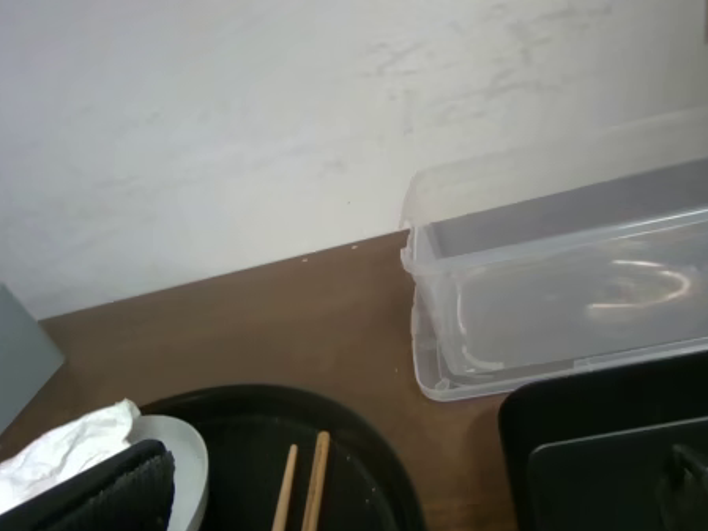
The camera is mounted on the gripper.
From the tips of the fingers, how far forward along the approach axis is the round black tray near (253,418), in centimetres? Answer in JSON.
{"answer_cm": 23.1}
how far sideways is the round black tray near (253,418) from the tool tip
I need it in centimetres. Answer in JSON. Count left as positive.
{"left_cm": 12.0}
